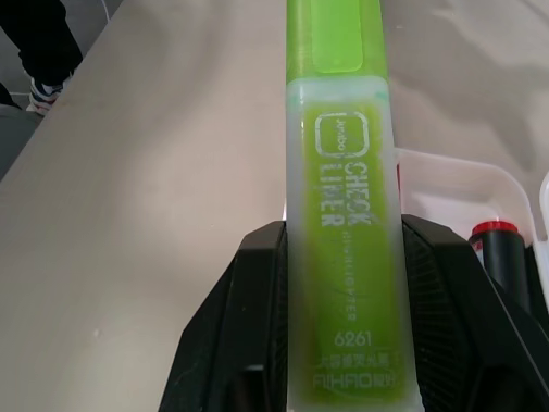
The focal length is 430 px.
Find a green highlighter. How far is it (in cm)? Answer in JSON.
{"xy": [352, 383], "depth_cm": 7.7}
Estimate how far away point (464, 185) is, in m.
0.175
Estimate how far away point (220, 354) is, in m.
0.060
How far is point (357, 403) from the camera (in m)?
0.077
